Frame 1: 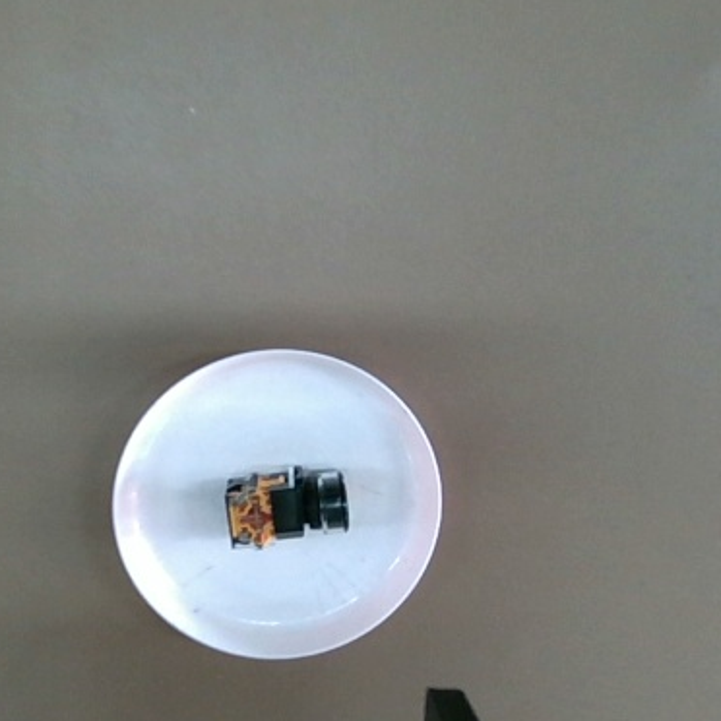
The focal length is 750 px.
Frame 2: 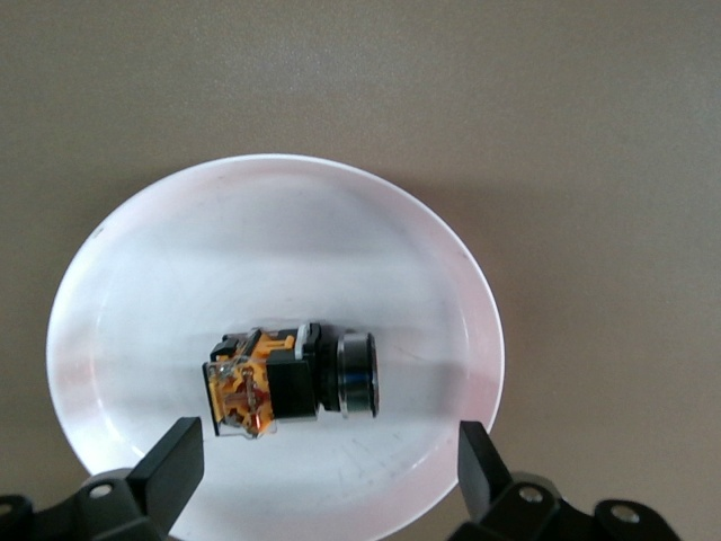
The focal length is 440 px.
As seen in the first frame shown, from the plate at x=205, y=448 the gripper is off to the right.
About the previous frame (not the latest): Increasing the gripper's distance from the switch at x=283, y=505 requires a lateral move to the left.
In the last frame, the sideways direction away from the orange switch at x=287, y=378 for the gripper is right.
